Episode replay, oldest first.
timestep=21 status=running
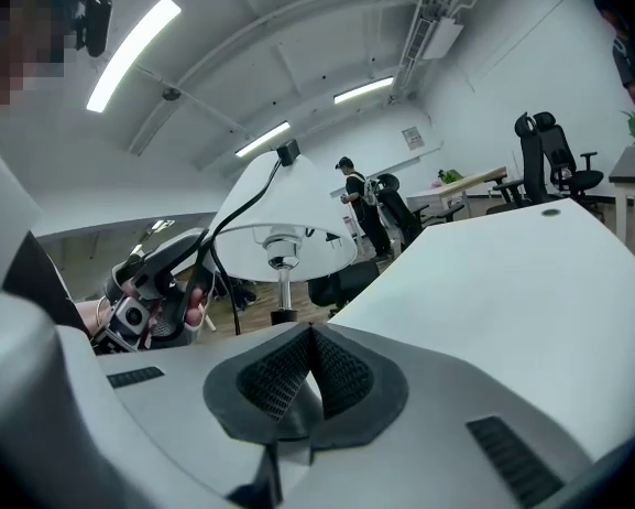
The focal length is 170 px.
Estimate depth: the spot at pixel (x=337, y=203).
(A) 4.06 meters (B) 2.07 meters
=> A
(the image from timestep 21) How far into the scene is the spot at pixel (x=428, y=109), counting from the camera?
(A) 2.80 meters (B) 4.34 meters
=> A
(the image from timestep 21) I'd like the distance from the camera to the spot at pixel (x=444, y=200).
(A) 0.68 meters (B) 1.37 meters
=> B
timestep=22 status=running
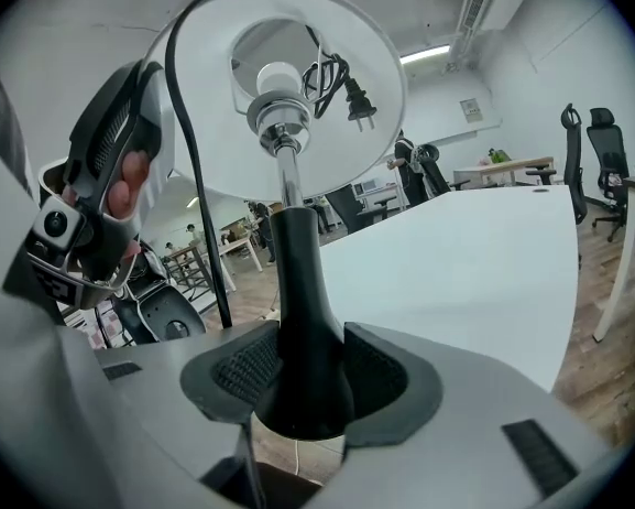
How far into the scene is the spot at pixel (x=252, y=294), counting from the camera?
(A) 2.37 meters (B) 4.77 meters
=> A
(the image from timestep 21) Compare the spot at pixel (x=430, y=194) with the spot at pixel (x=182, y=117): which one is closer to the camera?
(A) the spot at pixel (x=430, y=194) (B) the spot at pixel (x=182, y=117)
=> A
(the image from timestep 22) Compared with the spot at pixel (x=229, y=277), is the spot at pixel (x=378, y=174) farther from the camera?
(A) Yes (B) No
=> A
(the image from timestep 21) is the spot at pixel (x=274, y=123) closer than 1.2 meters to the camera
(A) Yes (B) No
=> B
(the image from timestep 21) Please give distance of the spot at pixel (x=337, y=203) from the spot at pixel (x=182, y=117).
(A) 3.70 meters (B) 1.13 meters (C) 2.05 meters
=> A
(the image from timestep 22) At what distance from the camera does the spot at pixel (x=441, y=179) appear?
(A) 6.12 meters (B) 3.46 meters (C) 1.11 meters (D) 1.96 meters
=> C
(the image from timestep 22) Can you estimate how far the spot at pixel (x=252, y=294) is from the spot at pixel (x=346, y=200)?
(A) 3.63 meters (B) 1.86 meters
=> B
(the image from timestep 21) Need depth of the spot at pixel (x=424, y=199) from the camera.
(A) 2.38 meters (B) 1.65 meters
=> B
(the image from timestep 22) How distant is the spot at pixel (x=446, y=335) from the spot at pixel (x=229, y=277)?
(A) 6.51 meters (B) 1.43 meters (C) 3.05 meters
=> C
